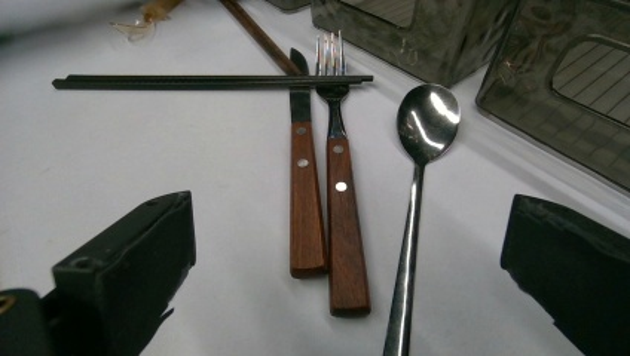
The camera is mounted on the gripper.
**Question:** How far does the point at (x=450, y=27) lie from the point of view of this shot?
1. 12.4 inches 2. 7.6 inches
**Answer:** 2

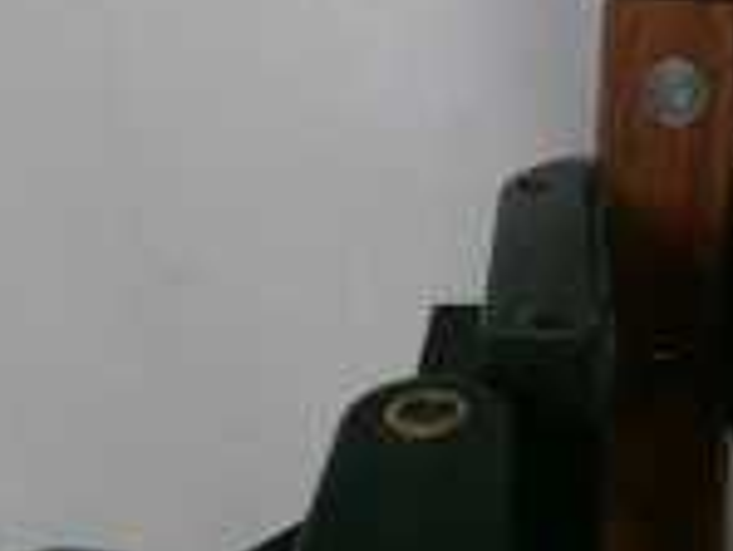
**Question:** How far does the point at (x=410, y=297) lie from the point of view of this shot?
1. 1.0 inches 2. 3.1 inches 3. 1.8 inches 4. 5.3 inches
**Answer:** 4

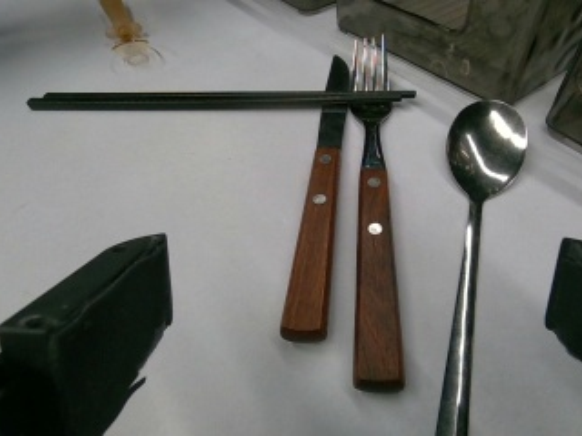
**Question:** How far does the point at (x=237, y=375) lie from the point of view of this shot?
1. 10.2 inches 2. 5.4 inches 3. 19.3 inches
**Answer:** 2

